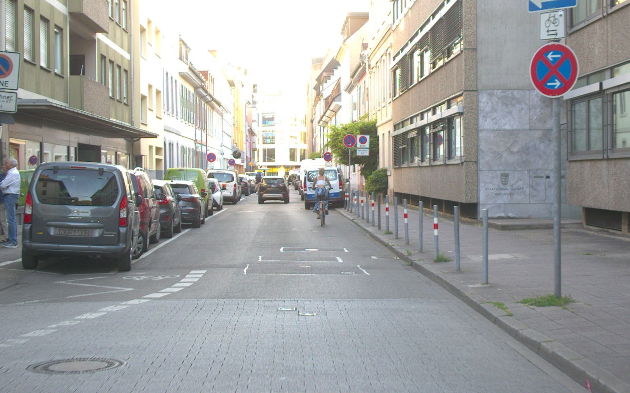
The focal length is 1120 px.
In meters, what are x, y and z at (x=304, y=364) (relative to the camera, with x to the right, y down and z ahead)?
(-0.07, 1.38, 9.09)

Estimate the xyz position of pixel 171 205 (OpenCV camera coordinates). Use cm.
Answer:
(-355, 32, 2824)

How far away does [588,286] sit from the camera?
14192 mm

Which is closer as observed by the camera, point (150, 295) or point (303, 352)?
point (303, 352)

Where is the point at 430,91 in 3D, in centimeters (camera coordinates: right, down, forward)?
(427, -363, 4067)

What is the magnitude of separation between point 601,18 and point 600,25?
154 millimetres

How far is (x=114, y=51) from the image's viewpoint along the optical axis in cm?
4112

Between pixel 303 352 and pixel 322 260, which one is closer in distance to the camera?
pixel 303 352

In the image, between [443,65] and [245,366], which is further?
[443,65]

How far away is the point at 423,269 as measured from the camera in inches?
757

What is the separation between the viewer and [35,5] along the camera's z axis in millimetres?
29100

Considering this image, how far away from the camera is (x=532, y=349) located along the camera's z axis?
10.00 m

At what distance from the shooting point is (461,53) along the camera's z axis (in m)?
33.9

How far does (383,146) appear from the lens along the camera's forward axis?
2368 inches

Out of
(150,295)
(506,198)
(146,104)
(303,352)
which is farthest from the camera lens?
(146,104)

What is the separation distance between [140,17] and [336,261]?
2990 cm

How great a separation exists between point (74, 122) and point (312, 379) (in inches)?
1038

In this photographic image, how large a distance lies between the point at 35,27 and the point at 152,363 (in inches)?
851

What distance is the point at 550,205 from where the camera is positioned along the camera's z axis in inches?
1204

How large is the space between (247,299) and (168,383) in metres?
5.91

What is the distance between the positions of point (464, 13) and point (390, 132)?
2641 centimetres

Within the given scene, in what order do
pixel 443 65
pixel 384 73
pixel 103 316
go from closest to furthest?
1. pixel 103 316
2. pixel 443 65
3. pixel 384 73

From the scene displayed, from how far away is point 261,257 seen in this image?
2077cm
